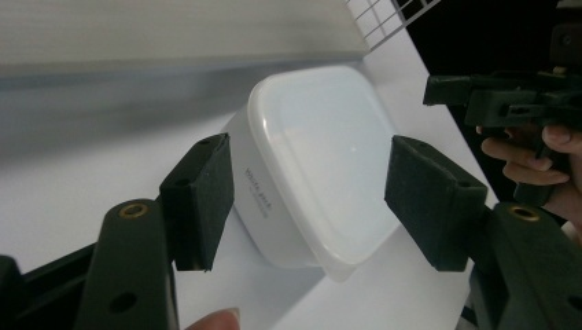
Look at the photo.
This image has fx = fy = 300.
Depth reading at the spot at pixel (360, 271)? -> Approx. 24.4 cm.
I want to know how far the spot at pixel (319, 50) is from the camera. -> Approx. 30.0 cm.
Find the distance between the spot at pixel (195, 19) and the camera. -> Approx. 20.8 cm.
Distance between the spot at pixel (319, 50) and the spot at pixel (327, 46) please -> Approx. 2.0 cm.
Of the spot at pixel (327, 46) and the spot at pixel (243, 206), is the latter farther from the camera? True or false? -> False.
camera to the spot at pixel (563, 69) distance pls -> Approx. 23.0 cm.
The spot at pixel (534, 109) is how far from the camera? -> Approx. 21.2 cm.
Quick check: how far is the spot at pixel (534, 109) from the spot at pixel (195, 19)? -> Approx. 25.0 cm.
